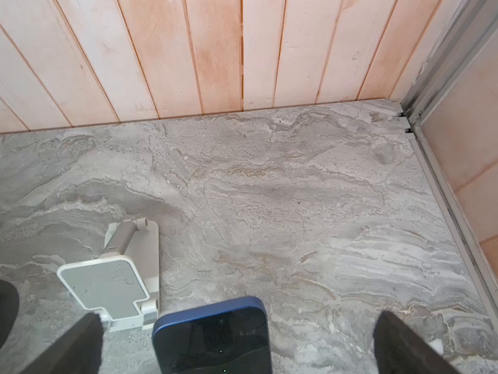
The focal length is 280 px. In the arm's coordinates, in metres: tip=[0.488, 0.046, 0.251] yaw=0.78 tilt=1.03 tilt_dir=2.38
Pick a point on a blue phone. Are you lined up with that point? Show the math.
Blue phone: pixel (216, 356)
Going straight down, the gripper lands at: (242, 340)
Error right in the picture ≈ -0.018 m
Error up in the picture ≈ -0.008 m
Picture right, in the arm's axes = (cos(yaw), sin(yaw)) = (cos(0.78), sin(0.78)) = (0.711, 0.703)
Picture up, in the arm's axes = (-sin(yaw), cos(yaw)) = (-0.703, 0.711)
Move = error right × picture right + error up × picture up = -0.018 × (0.711, 0.703) + (-0.008) × (-0.703, 0.711) = (-0.007, -0.018) m
Target = tip + move = (0.488, 0.046) + (-0.007, -0.018) = (0.481, 0.028) m
Length of the move = √((-0.007)² + (-0.018)²) = 0.019 m
Lined up (within 0.02 m)? 0.019 < 0.02, so yes
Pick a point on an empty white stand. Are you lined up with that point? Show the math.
Empty white stand: pixel (109, 286)
Going straight down, the gripper lands at: (242, 340)
Error right in the picture ≈ -0.125 m
Error up in the picture ≈ 0.045 m
Picture right, in the arm's axes = (cos(yaw), sin(yaw)) = (cos(0.78), sin(0.78)) = (0.711, 0.703)
Picture up, in the arm's axes = (-sin(yaw), cos(yaw)) = (-0.703, 0.711)
Move = error right × picture right + error up × picture up = -0.125 × (0.711, 0.703) + 0.045 × (-0.703, 0.711) = (-0.121, -0.056) m
Target = tip + move = (0.488, 0.046) + (-0.121, -0.056) = (0.367, -0.010) m
Length of the move = √((-0.121)² + (-0.056)²) = 0.133 m
Lined up (within 0.02 m)? 0.133 ≥ 0.02, so no
